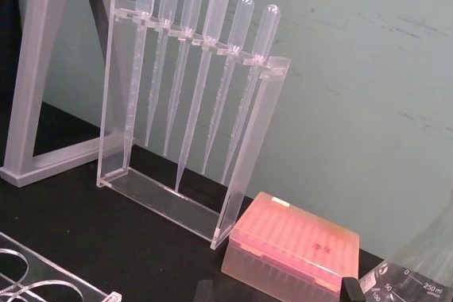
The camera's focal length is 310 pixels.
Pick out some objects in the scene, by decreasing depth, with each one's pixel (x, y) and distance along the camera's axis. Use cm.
- clear acrylic tube rack: [218, 216], 36.0 cm
- clear acrylic pipette stand: [115, 172], 35.5 cm
- plastic transfer pipette: [190, 15], 26.4 cm
- white plastic frame: [42, 21], 25.9 cm
- plastic transfer pipette: [216, 10], 25.2 cm
- plastic transfer pipette: [247, 17], 24.9 cm
- plastic transfer pipette: [271, 15], 23.2 cm

